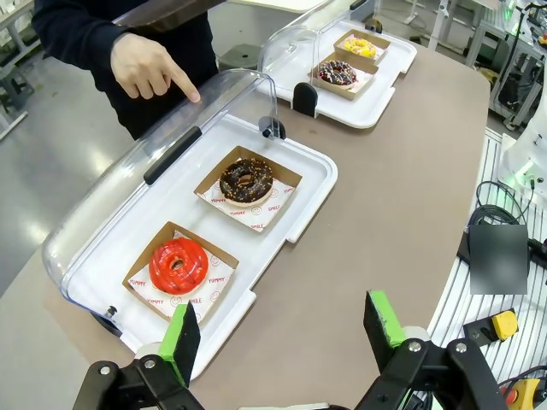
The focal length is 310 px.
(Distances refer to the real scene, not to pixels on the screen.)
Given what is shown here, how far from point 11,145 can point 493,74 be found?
4.258m

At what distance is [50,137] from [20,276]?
7.137 ft

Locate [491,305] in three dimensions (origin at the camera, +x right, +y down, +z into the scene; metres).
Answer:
(0.498, 0.219, 0.556)

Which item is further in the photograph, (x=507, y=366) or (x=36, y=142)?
(x=36, y=142)

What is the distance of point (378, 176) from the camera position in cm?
56.3

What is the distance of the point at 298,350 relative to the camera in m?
0.411

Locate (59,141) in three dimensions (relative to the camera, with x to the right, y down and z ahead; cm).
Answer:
(-169.4, -53.7, 200.3)

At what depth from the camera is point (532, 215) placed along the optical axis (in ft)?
2.176

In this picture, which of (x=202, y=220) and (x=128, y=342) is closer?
(x=128, y=342)

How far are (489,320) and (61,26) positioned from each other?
102.0cm

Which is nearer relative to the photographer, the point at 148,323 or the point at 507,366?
the point at 148,323

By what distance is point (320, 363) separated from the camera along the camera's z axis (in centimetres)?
39.9

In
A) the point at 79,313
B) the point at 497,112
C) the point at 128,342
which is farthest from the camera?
the point at 497,112

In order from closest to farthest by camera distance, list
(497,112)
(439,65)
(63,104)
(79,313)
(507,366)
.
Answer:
(79,313) → (507,366) → (439,65) → (497,112) → (63,104)

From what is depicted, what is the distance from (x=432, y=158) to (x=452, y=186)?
76 mm

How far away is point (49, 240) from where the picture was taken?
31.5 centimetres

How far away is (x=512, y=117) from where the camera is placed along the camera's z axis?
179.8 cm

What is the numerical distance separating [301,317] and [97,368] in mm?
381

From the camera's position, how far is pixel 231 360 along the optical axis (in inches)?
15.93

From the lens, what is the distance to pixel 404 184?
0.552 meters

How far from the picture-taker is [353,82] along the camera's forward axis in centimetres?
68.7

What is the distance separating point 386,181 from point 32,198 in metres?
2.249

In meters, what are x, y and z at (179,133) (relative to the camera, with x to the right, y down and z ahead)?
(-0.122, -0.098, 0.383)
